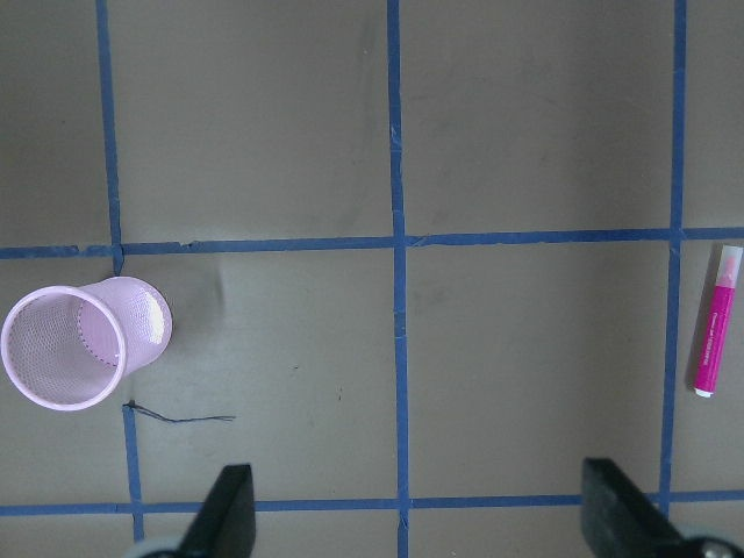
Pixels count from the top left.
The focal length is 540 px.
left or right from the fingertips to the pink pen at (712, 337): right
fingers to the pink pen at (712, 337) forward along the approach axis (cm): 31
